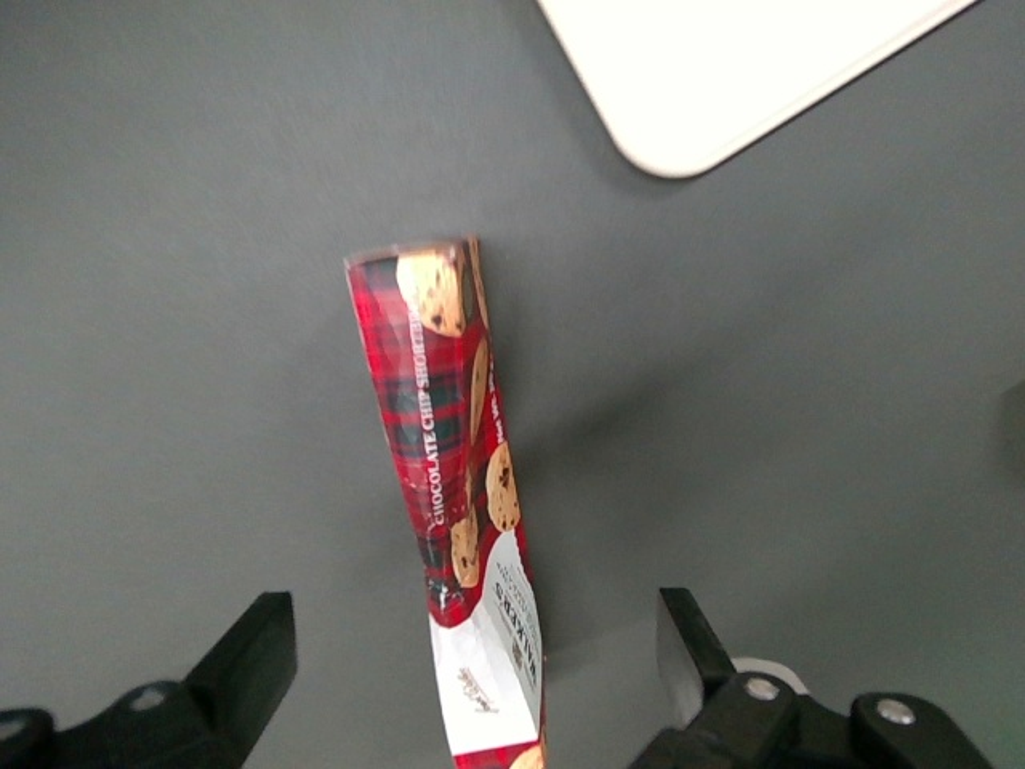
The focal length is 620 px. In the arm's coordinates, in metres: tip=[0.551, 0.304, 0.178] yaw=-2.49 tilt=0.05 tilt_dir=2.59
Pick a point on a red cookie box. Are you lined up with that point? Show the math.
Red cookie box: at (449, 479)
Where the gripper would land: (483, 455)
Offset right in the picture ≈ -0.011 m
Offset up in the picture ≈ 0.005 m, after correcting for the viewing angle (in raw pixels, the point is below the landing spot)
Picture right, in the arm's axes = (cos(yaw), sin(yaw)) = (cos(-2.49), sin(-2.49)) = (-0.795, -0.606)
Picture up, in the arm's axes = (-sin(yaw), cos(yaw)) = (0.606, -0.795)
Move = offset right × picture right + offset up × picture up = -0.011 × (-0.795, -0.606) + 0.005 × (0.606, -0.795) = (0.012, 0.003) m
Goal = tip + move = (0.551, 0.304) + (0.012, 0.003) = (0.563, 0.307) m
Distance to move = √(0.012² + 0.003²) = 0.012 m
Lined up (within 0.02 m)? 0.012 < 0.02, so yes
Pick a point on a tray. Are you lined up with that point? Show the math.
Tray: at (723, 82)
Where the gripper would land: (483, 455)
Offset right in the picture ≈ 0.113 m
Offset up in the picture ≈ 0.165 m
Picture right, in the arm's axes = (cos(yaw), sin(yaw)) = (cos(-2.49), sin(-2.49)) = (-0.795, -0.606)
Picture up, in the arm's axes = (-sin(yaw), cos(yaw)) = (0.606, -0.795)
Move = offset right × picture right + offset up × picture up = 0.113 × (-0.795, -0.606) + 0.165 × (0.606, -0.795) = (0.010, -0.200) m
Goal = tip + move = (0.551, 0.304) + (0.010, -0.200) = (0.561, 0.104) m
Distance to move = √(0.010² + (-0.200)²) = 0.200 m
Lined up (within 0.02 m)? 0.200 ≥ 0.02, so no
